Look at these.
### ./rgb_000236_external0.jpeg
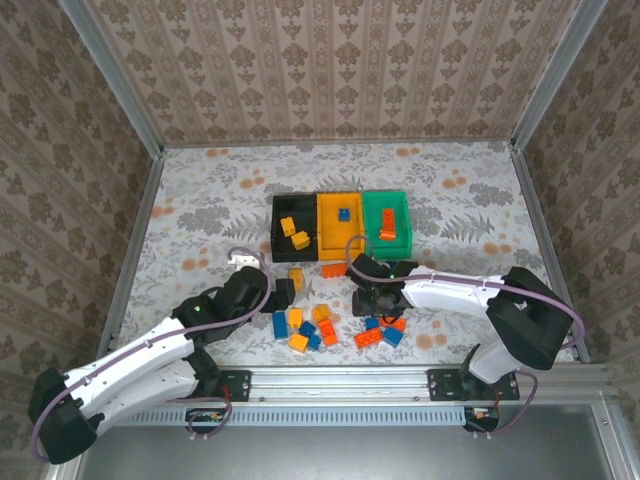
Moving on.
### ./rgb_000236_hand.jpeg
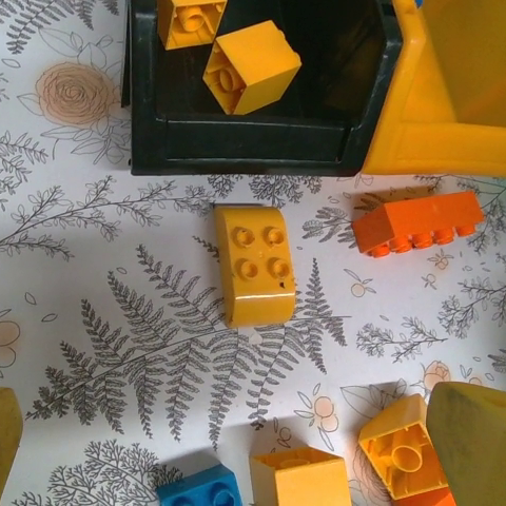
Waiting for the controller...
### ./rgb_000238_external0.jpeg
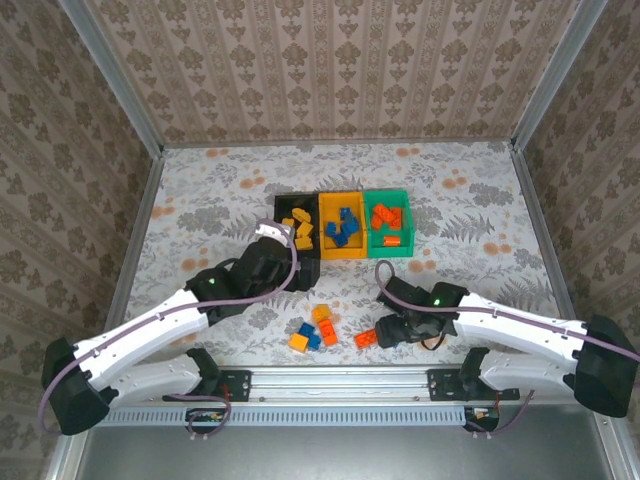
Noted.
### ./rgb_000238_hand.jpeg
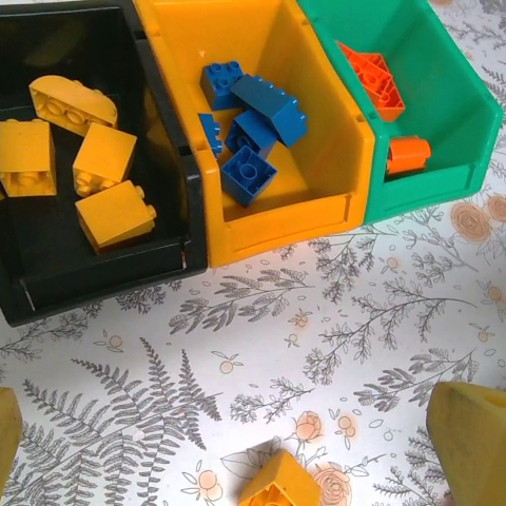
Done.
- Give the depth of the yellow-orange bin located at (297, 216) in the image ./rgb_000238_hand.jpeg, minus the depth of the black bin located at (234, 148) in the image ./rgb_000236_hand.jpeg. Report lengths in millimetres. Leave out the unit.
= 78
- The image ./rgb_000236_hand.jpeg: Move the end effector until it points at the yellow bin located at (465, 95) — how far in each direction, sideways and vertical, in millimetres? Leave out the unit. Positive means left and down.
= -171, -48
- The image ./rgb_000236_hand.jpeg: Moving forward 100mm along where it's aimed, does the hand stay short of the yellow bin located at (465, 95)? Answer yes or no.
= yes
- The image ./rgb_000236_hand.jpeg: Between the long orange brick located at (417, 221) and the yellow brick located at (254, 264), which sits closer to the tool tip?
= yellow brick
